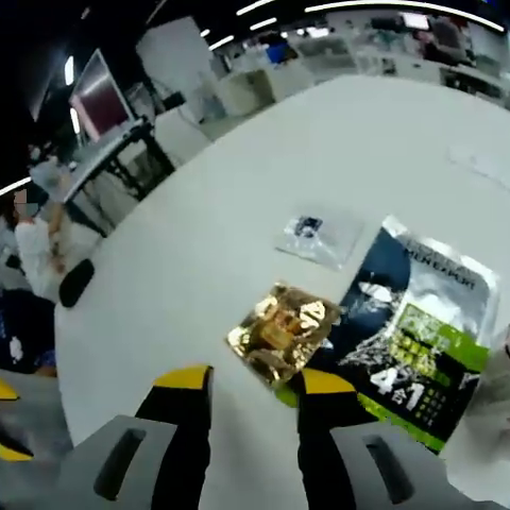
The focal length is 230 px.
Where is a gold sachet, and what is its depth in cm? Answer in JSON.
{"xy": [282, 334], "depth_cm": 14.3}
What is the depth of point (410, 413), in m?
0.081
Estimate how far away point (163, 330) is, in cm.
18.9
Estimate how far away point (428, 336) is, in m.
0.101
